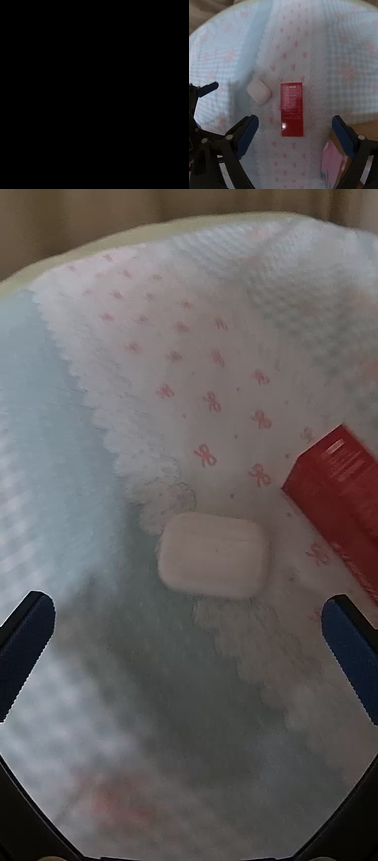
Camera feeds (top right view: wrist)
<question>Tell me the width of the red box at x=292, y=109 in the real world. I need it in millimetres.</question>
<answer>Maybe 41 mm.</answer>
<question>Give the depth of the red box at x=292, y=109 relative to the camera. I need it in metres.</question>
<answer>The camera is 0.173 m from the red box at x=292, y=109.</answer>
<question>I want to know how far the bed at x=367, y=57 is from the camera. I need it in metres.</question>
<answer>About 0.198 m from the camera.</answer>
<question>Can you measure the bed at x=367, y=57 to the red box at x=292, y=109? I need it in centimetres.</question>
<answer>Best guess: 23.2 cm.</answer>
